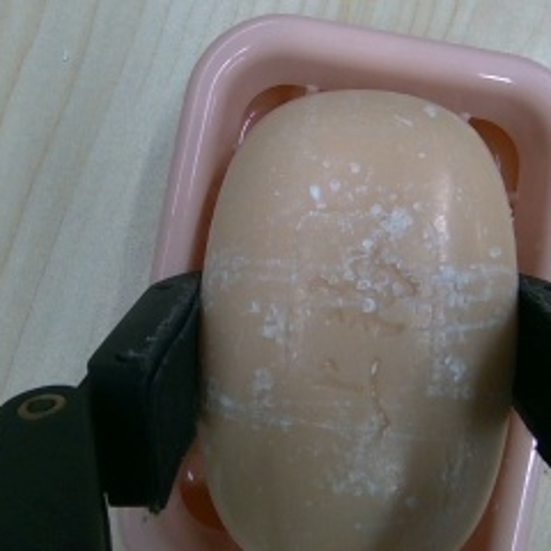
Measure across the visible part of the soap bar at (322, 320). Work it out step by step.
Physical size ≈ 5.1 cm
Opposite edges: (203, 320), (515, 320)
Apparent size = 515 − 203 = 312 px
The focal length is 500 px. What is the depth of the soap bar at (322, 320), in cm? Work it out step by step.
Distance from the camera = focal length × physical size / apparent size = 500 × 5.1 / 312 = 8.2 cm
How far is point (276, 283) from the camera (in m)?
0.076
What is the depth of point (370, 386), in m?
0.074
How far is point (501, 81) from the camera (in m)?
0.105
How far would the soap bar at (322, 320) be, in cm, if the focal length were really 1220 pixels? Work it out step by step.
Distance from the camera = focal length × physical size / apparent size = 1220 × 5.1 / 312 = 19.9 cm
